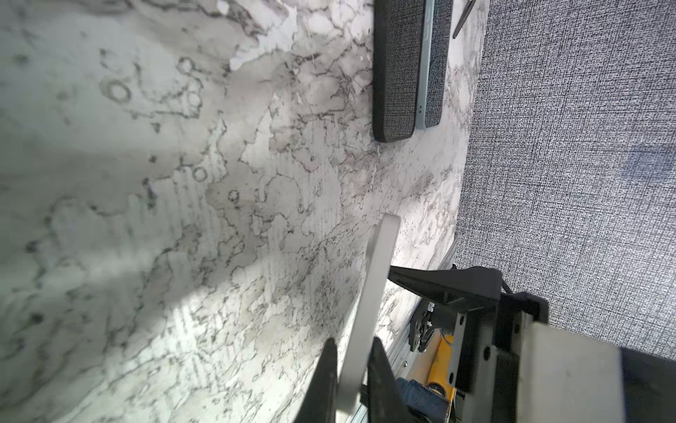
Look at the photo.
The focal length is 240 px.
Operator: Need the closer of the spot at column 163, row 160 and the spot at column 257, row 73 to the camera.
Robot: spot at column 163, row 160
Operator: Need the closer of the spot at column 186, row 136 and the spot at column 409, row 114 to the camera.
Robot: spot at column 186, row 136
Operator: Need the closer of the spot at column 378, row 348 and the spot at column 469, row 31 to the camera.
Robot: spot at column 378, row 348
Operator: What's the range from the camera to the spot at column 621, row 32 (centimetres)? Number only.
Robot: 46.4
Operator: How far apart are the spot at column 469, row 31 and the spot at column 257, row 73 in real space, point to point (centimetres)? Number only.
Robot: 45.1
Operator: I'd like to know the distance between the spot at column 378, row 348 and the spot at column 621, row 32. Give it in centimetres. Number only.
Robot: 75.6
Operator: Using depth, how far is the spot at column 186, row 136 from the spot at column 163, row 160 (centimetres)? Number only.
Robot: 1.1
